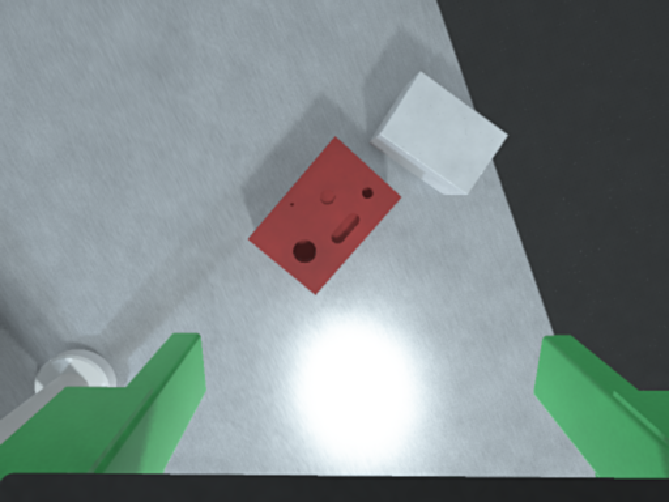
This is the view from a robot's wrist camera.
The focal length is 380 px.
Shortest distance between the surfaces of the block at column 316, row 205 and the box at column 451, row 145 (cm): 3.1
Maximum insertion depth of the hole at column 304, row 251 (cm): 2.5
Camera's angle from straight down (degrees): 10
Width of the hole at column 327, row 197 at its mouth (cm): 1.6
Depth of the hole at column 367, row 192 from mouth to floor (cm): 1.2
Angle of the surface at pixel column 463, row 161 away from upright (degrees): 90
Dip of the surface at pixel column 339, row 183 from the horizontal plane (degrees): 1
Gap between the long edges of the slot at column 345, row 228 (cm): 1.5
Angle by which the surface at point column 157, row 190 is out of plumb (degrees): 90
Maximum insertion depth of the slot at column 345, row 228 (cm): 0.9
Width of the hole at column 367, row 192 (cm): 1.3
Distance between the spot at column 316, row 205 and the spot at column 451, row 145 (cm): 15.6
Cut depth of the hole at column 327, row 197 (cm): 0.3
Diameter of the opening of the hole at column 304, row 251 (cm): 2.6
